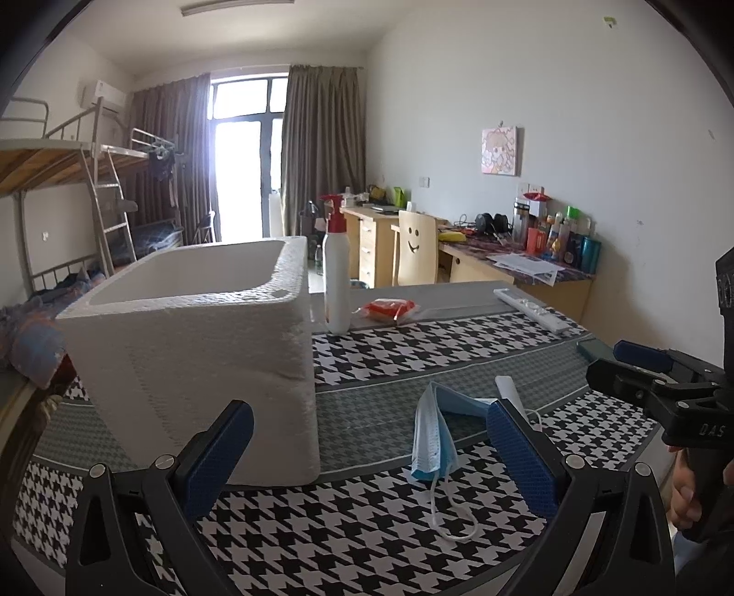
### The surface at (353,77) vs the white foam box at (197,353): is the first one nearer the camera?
No.

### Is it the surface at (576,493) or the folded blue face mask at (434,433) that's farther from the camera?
folded blue face mask at (434,433)

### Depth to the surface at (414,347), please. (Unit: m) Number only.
0.394

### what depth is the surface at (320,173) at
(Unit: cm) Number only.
333.3

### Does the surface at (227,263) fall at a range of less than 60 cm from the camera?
Yes.

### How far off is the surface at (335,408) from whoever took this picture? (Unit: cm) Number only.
28.2

